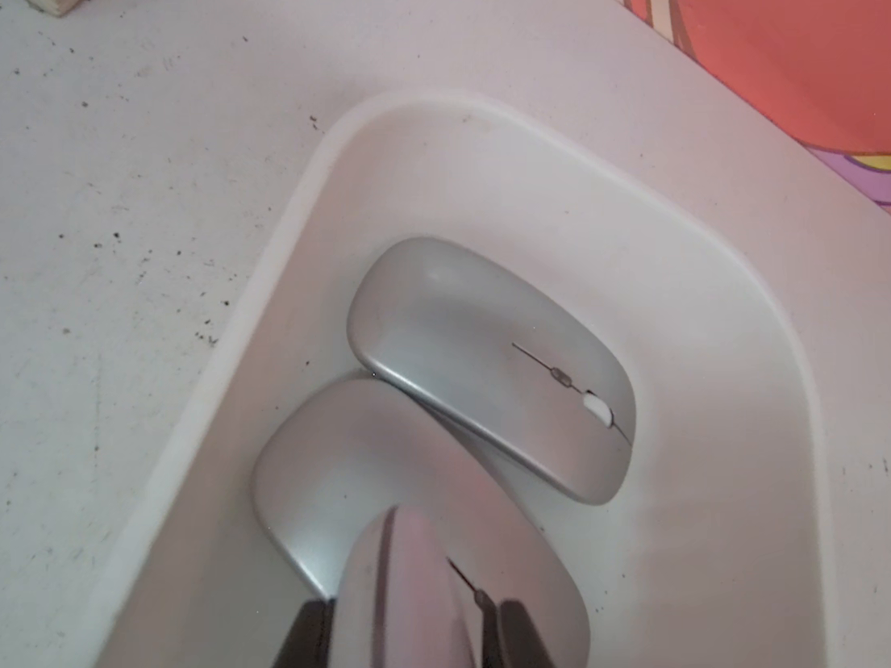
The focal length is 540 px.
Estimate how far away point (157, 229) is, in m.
0.177
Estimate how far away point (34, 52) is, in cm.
18.4
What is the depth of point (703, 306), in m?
0.202
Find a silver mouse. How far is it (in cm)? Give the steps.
Location: (457, 331)
Edge pixels: (366, 275), (632, 441)
Size in pixels = sqrt((632 - 366)**2 + (441 - 275)**2) = 314 px
True size ~ 11.3 cm
Distance from the camera = focal length * true size / size in pixels = 540 * 11.3 / 314 = 19.4 cm
